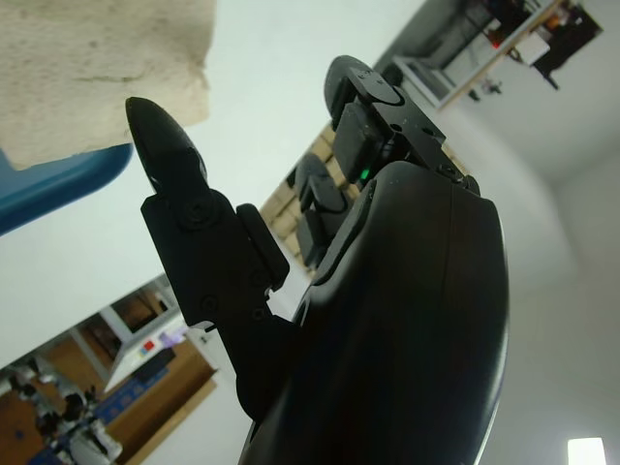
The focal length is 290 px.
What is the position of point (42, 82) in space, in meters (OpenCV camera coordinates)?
(-0.101, -0.057, 0.110)

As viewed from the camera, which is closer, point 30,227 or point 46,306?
point 30,227

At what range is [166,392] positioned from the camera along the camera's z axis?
2486 mm

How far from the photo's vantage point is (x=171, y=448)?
2.370 metres

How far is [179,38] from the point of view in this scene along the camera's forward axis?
0.437 feet

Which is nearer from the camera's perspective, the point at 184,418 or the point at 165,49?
the point at 165,49

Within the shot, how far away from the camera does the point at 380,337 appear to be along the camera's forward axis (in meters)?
0.052

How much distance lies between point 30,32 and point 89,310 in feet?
1.400

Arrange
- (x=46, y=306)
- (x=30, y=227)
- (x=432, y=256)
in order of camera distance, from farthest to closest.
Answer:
(x=46, y=306)
(x=30, y=227)
(x=432, y=256)

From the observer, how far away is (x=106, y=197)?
24.2 centimetres

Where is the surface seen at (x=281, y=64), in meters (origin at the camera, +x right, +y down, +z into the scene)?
(-0.018, -0.149, 0.263)

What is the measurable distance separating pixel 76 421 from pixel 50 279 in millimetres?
2024

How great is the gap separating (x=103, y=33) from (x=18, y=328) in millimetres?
360

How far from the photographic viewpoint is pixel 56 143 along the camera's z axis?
135 mm

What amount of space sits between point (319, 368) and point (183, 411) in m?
3.050

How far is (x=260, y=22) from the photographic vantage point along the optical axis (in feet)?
0.673

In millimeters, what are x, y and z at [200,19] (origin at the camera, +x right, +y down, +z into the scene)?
(-47, -97, 134)

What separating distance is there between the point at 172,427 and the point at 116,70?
3.034 m

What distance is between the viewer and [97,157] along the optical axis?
0.194 m

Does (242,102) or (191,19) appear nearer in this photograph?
(191,19)

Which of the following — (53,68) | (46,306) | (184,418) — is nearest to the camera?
(53,68)

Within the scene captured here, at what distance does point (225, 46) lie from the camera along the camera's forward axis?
198 millimetres

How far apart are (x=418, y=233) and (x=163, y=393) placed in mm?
3041
